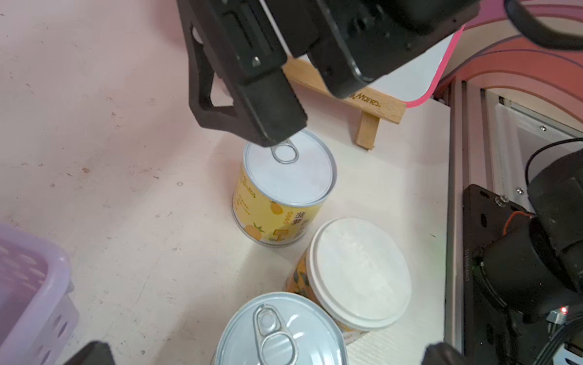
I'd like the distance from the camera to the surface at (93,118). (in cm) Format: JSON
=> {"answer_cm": 28.8}
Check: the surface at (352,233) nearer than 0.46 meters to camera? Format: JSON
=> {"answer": true}
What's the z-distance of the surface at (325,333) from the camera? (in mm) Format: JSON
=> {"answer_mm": 186}
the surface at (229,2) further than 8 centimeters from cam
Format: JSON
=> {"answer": true}
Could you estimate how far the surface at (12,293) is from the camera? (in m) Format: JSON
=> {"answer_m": 0.196}
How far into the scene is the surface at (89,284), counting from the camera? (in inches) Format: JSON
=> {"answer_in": 8.5}
